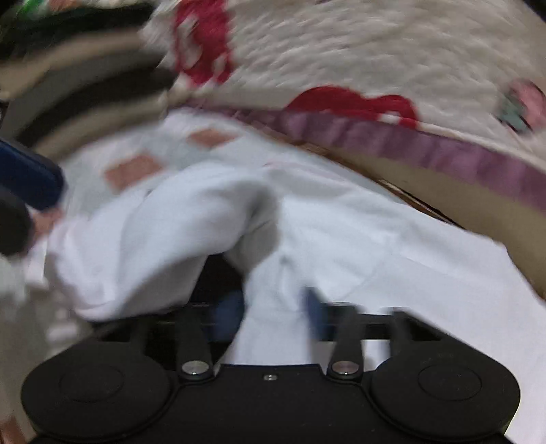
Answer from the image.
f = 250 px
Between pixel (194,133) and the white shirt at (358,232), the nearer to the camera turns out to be the white shirt at (358,232).
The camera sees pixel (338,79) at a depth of 28.0cm.
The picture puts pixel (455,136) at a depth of 22.3cm.
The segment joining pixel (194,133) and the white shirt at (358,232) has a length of 28.3cm.
